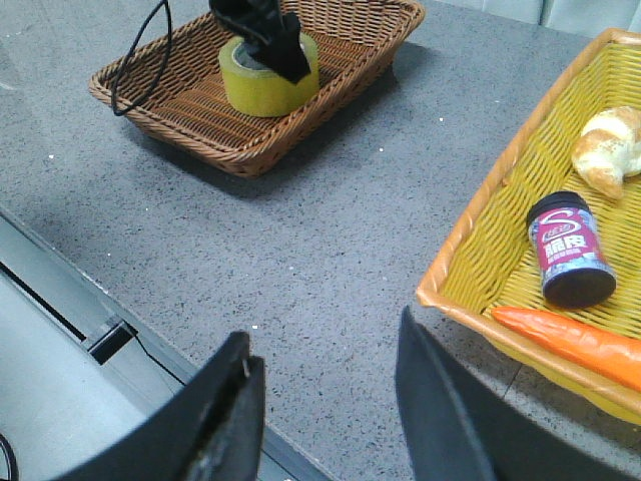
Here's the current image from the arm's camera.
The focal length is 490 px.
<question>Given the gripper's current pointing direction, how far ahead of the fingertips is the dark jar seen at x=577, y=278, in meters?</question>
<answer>0.210</answer>
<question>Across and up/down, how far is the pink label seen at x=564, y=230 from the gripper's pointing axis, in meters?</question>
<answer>right 0.175, down 0.057</answer>
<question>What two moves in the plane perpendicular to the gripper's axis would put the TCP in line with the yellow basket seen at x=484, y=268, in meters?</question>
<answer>right 0.119, down 0.085</answer>
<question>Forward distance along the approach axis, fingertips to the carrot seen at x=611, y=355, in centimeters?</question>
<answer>16.7</answer>
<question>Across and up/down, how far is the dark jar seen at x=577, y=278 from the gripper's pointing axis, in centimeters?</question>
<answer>right 17.3, down 8.0</answer>
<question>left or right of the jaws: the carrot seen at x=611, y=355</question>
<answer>right</answer>
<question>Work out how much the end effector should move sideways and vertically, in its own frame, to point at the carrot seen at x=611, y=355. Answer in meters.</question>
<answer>right 0.179, down 0.112</answer>
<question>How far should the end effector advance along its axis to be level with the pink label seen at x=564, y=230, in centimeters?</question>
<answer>24.2</answer>
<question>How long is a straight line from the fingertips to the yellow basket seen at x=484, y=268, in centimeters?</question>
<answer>27.9</answer>
